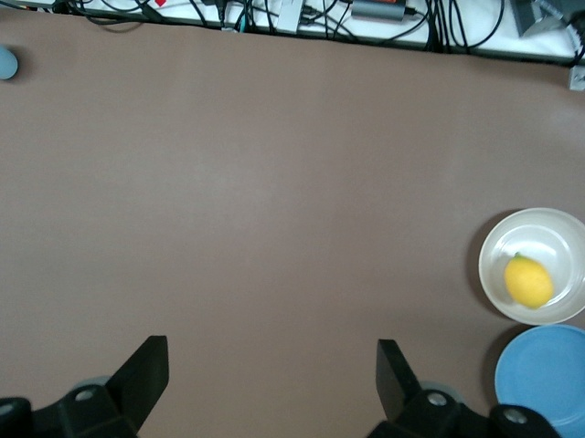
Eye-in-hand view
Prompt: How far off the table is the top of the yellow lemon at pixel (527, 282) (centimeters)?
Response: 6.4 cm

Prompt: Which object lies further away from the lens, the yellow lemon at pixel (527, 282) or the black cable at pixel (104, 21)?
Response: The black cable

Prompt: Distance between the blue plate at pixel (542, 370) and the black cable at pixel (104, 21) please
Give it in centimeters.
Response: 103.7 cm

